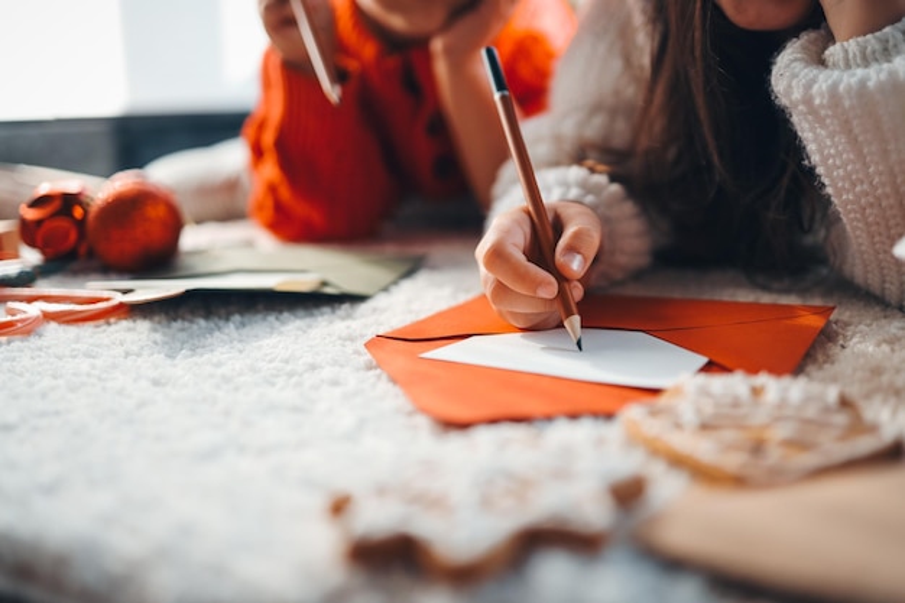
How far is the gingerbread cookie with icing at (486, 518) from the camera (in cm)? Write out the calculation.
Edges: (332, 498), (636, 498)
True span ≈ 9.5 cm
Span in the image = 636 − 332 = 304 px
Focal length ≈ 740 px
Depth = focal length × true span ÷ span in the image = 740 × 9.5 ÷ 304 = 23.1 cm
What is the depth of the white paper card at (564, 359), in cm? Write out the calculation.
Edges: (447, 344), (697, 371)
True span ≈ 13.5 cm
Span in the image = √((697 − 447)² + (371 − 344)²) = 251 px
Depth = focal length × true span ÷ span in the image = 740 × 13.5 ÷ 251 = 39.8 cm
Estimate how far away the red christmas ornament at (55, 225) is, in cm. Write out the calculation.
Edges: (55, 182), (55, 259)
True span ≈ 6.9 cm
Span in the image = 259 − 182 = 77 px
Depth = focal length × true span ÷ span in the image = 740 × 6.9 ÷ 77 = 66.3 cm
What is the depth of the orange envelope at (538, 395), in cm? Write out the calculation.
Edges: (363, 345), (810, 345)
True span ≈ 24.4 cm
Span in the image = 810 − 363 = 447 px
Depth = focal length × true span ÷ span in the image = 740 × 24.4 ÷ 447 = 40.4 cm
